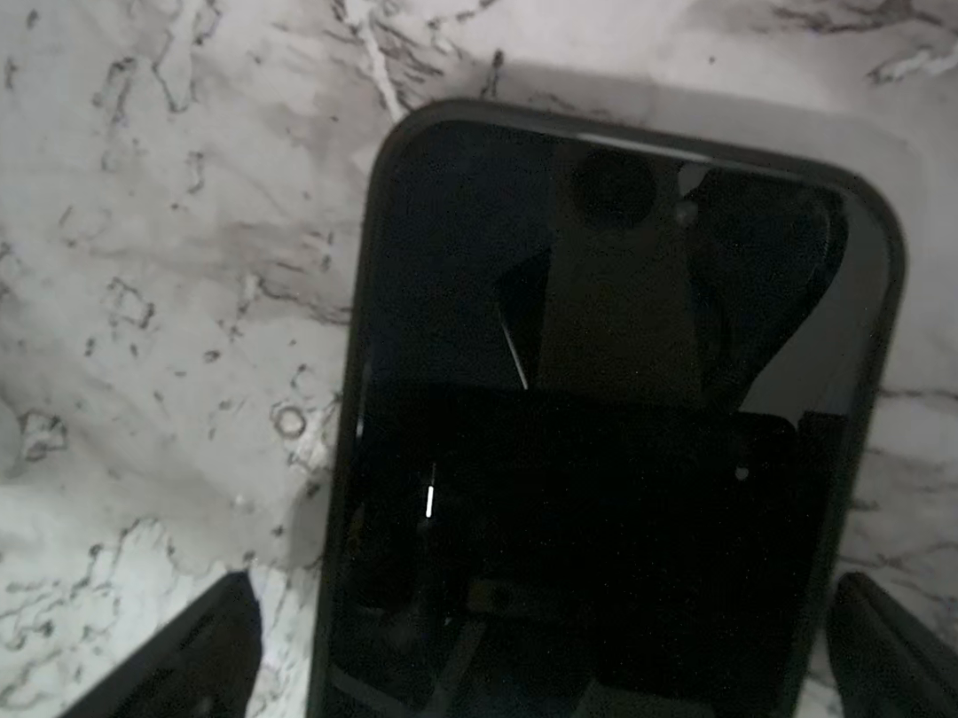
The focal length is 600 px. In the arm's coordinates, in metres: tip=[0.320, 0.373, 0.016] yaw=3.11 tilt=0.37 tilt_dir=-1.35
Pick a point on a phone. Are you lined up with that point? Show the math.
Phone: at (604, 450)
Spot straight below the gripper: (541, 597)
Offset right in the picture: about 0.010 m
Offset up in the picture: about 0.023 m
Picture right, in the arm's axes = (cos(yaw), sin(yaw)) = (cos(3.11), sin(3.11)) = (-1.000, 0.032)
Picture up, in the arm's axes = (-sin(yaw), cos(yaw)) = (-0.032, -1.000)
Move = offset right * picture right + offset up * picture up = 0.010 * (-1.000, 0.032) + 0.023 * (-0.032, -1.000) = (-0.011, -0.023) m
Goal = tip + move = (0.320, 0.373) + (-0.011, -0.023) = (0.309, 0.350) m
Distance to move = sqrt((-0.011)^2 + (-0.023)^2) = 0.025 m
Lined up (within 0.02 m)? 0.025 >= 0.02, so no
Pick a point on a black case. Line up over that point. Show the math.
Black case: at (365, 313)
Spot straight below the gripper: (541, 597)
Offset right in the picture: about -0.027 m
Offset up in the picture: about 0.044 m
Picture right, in the arm's axes = (cos(yaw), sin(yaw)) = (cos(3.11), sin(3.11)) = (-1.000, 0.032)
Picture up, in the arm's axes = (-sin(yaw), cos(yaw)) = (-0.032, -1.000)
Move = offset right * picture right + offset up * picture up = -0.027 * (-1.000, 0.032) + 0.044 * (-0.032, -1.000) = (0.026, -0.045) m
Goal = tip + move = (0.320, 0.373) + (0.026, -0.045) = (0.346, 0.328) m
Distance to move = sqrt(0.026^2 + (-0.045)^2) = 0.052 m
Lined up before moving (within 0.02 m)? 0.052 >= 0.02, so no
